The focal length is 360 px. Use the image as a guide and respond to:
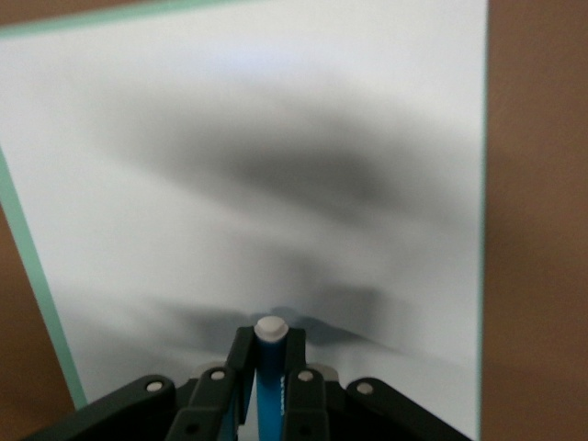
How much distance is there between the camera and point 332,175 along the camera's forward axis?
154mm

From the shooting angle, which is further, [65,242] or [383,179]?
[65,242]

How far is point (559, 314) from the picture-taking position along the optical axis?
0.165 metres

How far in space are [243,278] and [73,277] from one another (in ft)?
0.286

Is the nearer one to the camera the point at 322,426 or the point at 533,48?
the point at 322,426

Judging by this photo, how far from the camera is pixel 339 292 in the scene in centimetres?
16.9

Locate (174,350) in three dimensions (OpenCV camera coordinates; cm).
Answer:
(-6.4, 6.7, 18.5)

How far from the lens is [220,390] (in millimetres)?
111

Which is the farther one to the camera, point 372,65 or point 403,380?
point 403,380

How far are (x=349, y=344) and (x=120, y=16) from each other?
178 millimetres

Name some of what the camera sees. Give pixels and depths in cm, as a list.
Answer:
- blue marker (268,385): 15.4 cm

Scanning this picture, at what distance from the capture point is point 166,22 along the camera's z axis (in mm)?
142

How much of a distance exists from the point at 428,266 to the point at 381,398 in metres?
0.074

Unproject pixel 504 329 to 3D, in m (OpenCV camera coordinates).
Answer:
(0.100, 0.051, 0.169)

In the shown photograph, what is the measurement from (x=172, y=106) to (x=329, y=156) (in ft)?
0.231

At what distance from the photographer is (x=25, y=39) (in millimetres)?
149

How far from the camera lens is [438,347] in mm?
173

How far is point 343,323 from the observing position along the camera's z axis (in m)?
0.173
